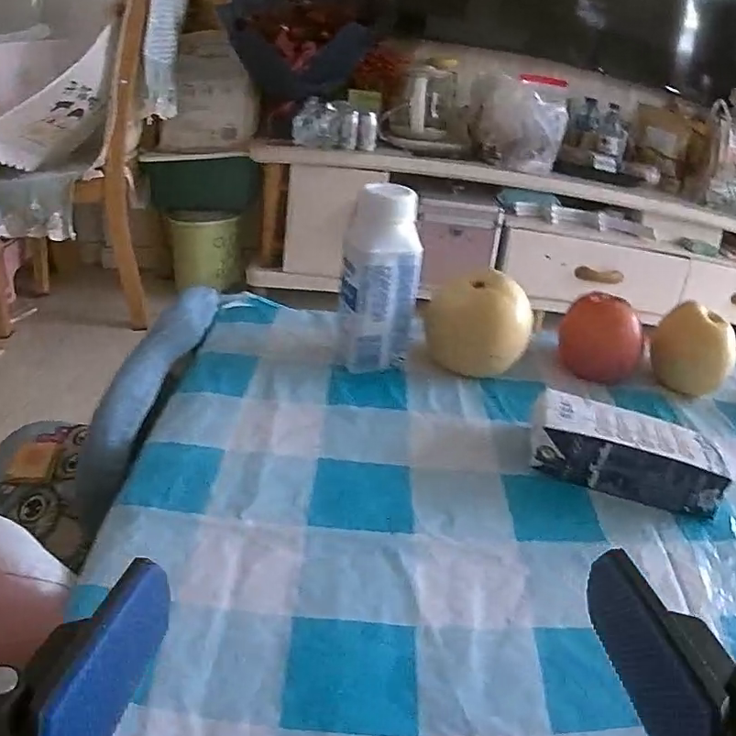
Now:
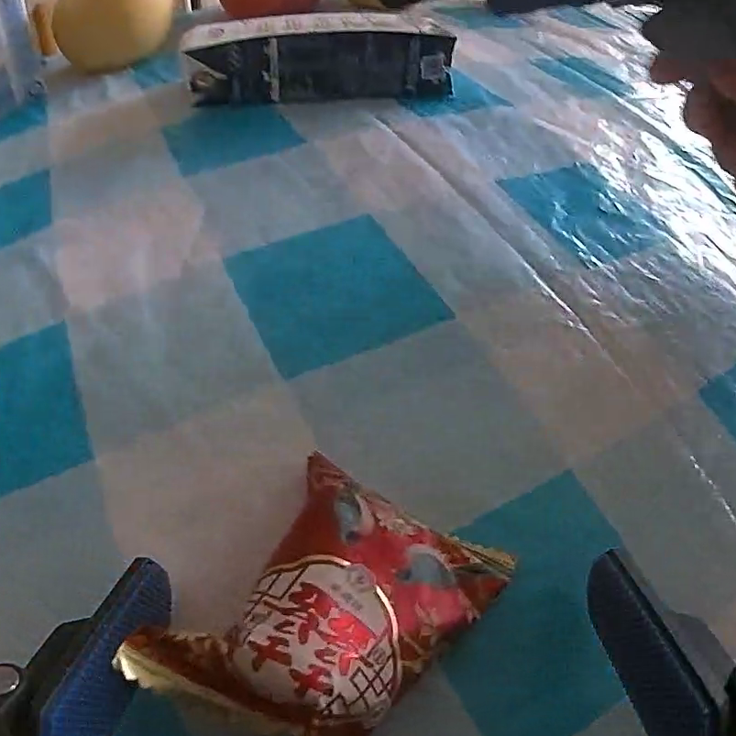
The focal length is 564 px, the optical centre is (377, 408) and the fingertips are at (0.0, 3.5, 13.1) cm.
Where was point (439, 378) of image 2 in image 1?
out of view
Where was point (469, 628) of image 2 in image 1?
out of view
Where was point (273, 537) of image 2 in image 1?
out of view
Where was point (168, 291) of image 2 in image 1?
[493, 638]
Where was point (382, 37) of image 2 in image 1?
[682, 466]
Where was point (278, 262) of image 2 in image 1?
[568, 644]
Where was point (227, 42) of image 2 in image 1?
[576, 432]
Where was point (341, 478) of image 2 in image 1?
out of view
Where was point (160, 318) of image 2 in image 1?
[484, 657]
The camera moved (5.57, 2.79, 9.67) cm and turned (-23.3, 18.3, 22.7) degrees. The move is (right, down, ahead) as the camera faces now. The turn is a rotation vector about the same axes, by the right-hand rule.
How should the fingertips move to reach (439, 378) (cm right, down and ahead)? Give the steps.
Same point in image 1: out of view, so can't triangulate
Depth by eye: about 15.3 cm
Right of the camera = (x - centre x) * depth / focal length = (439 - 377) * 15.3 / 564 = 1.7 cm
Down from the camera = (y - centre y) * depth / focal length = (378 - 408) * 15.3 / 564 = -0.8 cm
From the fingertips = (right, down, depth) - fingertips = (1.7, -0.8, 15.3) - (0.0, 3.5, 13.1) = (1.7, -4.3, 2.2) cm
Would closing now pinch that exact spot? no
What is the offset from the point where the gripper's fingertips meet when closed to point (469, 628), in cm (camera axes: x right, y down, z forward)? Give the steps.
Same point in image 1: out of view, so can't triangulate
Depth by eye: about 11.6 cm
Right of the camera: about 2.0 cm
Down from the camera: about 4.8 cm
From the fingertips = (right, down, depth) - fingertips = (2.0, 4.8, 11.6) - (0.0, 3.5, 13.1) = (2.0, 1.3, -1.5) cm
Would closing now pinch that exact spot? maybe
